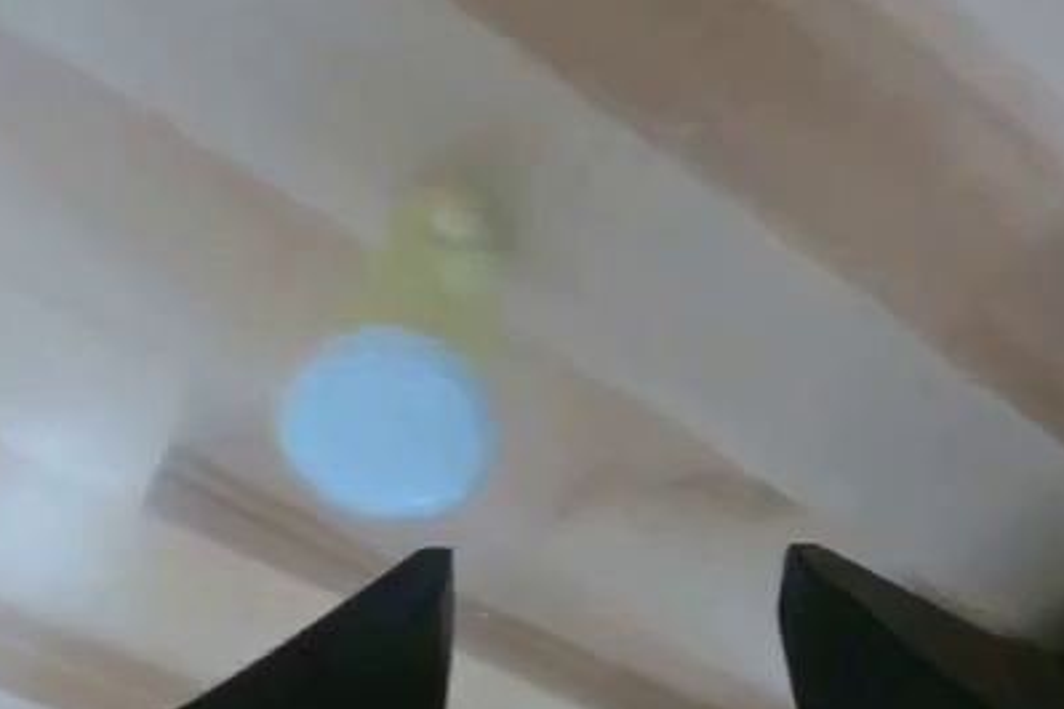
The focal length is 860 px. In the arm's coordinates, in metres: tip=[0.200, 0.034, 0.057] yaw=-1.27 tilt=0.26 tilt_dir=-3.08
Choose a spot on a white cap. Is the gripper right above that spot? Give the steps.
White cap: at (385, 422)
Spot straight below the gripper: (615, 318)
Offset right in the image ~ -0.030 m
Offset up in the image ~ 0.018 m (as if seen from straight overhead; perspective puts the point's pixel below the landing spot)
Image right, in the arm's axes = (cos(yaw), sin(yaw)) = (cos(-1.27), sin(-1.27)) = (0.296, -0.955)
Image up, in the arm's axes = (-sin(yaw), cos(yaw)) = (0.955, 0.296)
Move = offset right * image right + offset up * image up = -0.030 * (0.296, -0.955) + 0.018 * (0.955, 0.296) = (0.008, 0.034) m
New position = tip + move = (0.200, 0.034) + (0.008, 0.034) = (0.208, 0.068) m
Length of the move = sqrt(0.008**2 + 0.034**2) = 0.035 m
Lined up (within 0.02 m)? 0.035 >= 0.02, so no
